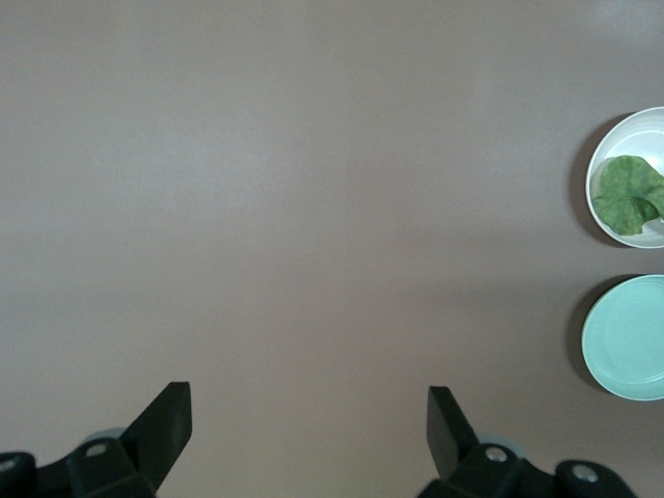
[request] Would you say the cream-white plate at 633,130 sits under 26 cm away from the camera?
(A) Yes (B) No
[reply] B
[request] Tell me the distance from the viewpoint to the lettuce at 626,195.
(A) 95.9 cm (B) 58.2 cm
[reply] B
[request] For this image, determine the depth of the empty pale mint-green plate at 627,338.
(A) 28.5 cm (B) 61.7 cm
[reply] B
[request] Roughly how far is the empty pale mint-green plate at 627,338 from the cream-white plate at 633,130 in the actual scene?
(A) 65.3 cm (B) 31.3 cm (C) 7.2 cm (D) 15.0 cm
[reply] B
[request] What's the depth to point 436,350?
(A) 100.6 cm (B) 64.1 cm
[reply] B
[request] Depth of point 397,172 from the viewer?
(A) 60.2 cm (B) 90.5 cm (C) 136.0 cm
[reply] A
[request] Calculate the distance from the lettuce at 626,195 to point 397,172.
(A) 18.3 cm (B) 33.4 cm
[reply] B
